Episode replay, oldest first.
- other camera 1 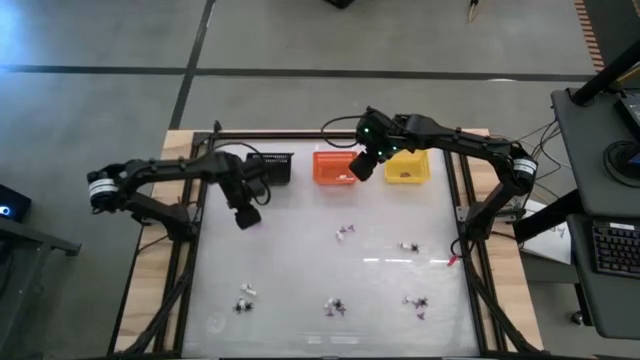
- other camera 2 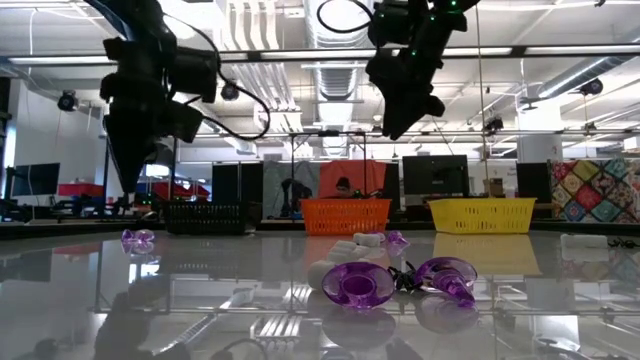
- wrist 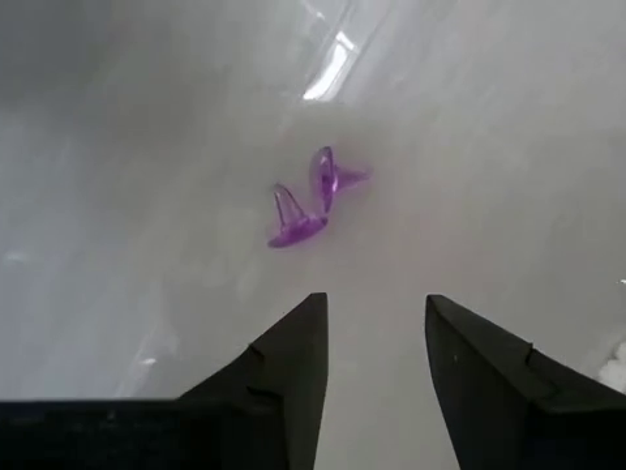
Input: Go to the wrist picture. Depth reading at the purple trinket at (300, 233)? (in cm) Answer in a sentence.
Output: Judging by eye, the purple trinket at (300, 233) is 17.2 cm from the camera.
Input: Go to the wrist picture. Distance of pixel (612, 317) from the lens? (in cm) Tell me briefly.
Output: Pixel (612, 317) sits 22.8 cm from the camera.
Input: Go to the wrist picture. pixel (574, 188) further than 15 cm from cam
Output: yes
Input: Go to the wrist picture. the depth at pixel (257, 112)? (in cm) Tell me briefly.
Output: The distance between the lens and pixel (257, 112) is 15.3 cm.
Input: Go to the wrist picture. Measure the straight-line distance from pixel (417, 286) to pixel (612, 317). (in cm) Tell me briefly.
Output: distance from pixel (417, 286) to pixel (612, 317) is roughly 12.9 cm
